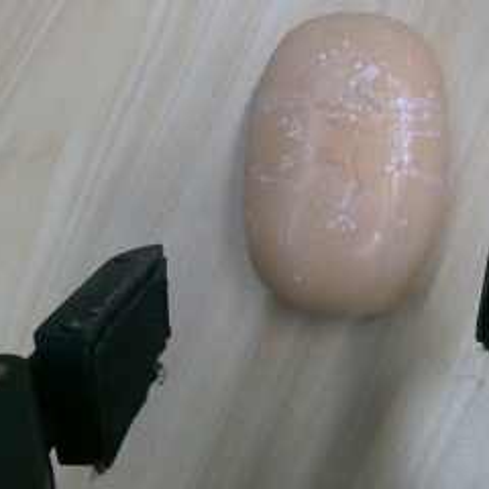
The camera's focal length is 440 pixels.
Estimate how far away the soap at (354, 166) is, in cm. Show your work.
Physical size ≈ 5.7 cm
Endpoints: (245, 166), (447, 166)
Apparent size = 447 - 245 = 202 px
Depth = focal length * physical size / apparent size = 440 * 5.7 / 202 = 12.4 cm
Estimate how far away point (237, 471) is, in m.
0.138
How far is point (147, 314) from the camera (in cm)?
8.3
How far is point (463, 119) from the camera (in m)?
0.146
